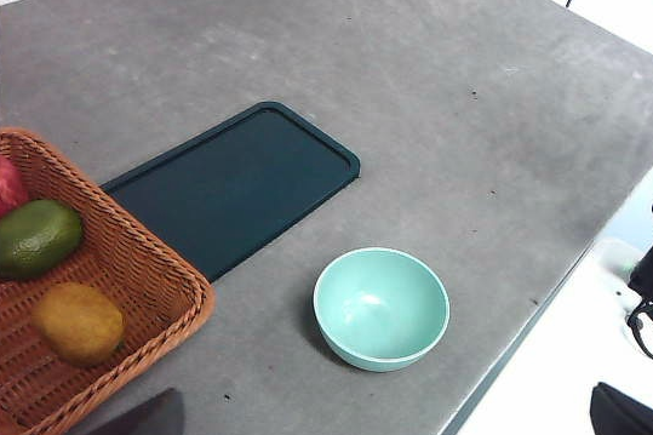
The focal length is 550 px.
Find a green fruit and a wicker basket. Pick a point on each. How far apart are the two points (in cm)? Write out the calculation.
Green fruit: pixel (36, 234), depth ≈ 45.7 cm
Wicker basket: pixel (43, 395), depth ≈ 42.7 cm
Difference in the image plane ≈ 12.9 cm
Depth difference = 45.7 − 42.7 = 3.0 cm
Distance = √(difference in the image plane² + depth difference²) = √(12.9² + 3.0²) = 13.2 cm
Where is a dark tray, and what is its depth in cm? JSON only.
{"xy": [225, 192], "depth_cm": 59.6}
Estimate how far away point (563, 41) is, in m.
0.93
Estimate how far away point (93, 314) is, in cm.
42.6
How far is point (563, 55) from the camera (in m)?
0.91
